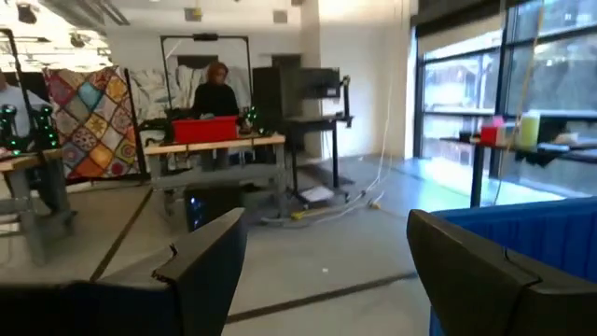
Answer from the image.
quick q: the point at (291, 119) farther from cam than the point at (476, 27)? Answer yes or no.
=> no
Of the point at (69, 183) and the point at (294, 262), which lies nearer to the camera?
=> the point at (294, 262)
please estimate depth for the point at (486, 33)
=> about 4.15 m
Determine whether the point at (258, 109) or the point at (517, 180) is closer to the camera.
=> the point at (258, 109)
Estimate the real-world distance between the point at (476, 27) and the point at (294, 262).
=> about 4.23 m
